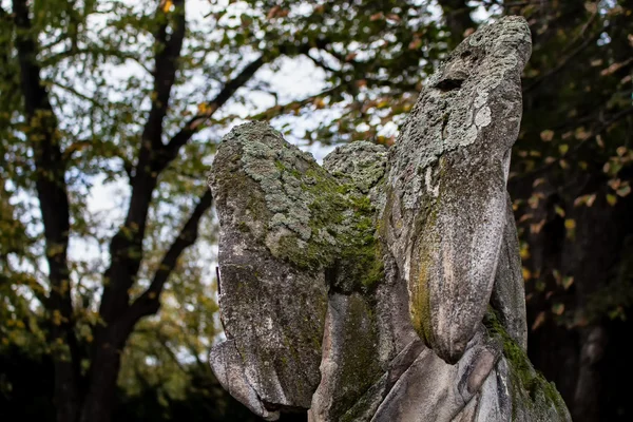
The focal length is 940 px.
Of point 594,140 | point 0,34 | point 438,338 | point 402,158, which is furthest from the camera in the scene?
point 0,34

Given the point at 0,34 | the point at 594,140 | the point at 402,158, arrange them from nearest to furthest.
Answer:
the point at 402,158
the point at 594,140
the point at 0,34

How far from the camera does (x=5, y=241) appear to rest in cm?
1090

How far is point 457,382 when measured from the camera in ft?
8.16

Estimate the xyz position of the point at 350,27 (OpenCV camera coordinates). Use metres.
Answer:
(0.35, -1.86, 9.55)

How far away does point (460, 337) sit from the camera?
227 centimetres

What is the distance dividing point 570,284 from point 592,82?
213 cm

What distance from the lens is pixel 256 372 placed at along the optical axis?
2.53m

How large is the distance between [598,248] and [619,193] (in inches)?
89.9

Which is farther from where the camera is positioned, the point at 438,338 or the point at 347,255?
the point at 347,255

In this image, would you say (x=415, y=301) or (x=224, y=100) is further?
(x=224, y=100)

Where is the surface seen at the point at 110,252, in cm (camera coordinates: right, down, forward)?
(-250, 50, 1140)

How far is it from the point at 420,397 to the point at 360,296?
35 cm

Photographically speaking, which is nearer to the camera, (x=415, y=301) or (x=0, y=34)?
(x=415, y=301)

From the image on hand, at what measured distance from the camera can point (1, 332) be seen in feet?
36.3

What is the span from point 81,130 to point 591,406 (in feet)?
22.9

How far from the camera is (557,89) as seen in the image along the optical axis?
10289 millimetres

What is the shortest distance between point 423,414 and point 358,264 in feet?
1.60

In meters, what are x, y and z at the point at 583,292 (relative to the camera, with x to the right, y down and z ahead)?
(2.85, 0.87, 10.03)

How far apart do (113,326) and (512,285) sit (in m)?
8.79

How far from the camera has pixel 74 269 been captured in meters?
11.1

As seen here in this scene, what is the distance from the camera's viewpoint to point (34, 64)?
11492mm

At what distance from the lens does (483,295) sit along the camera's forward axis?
229 cm
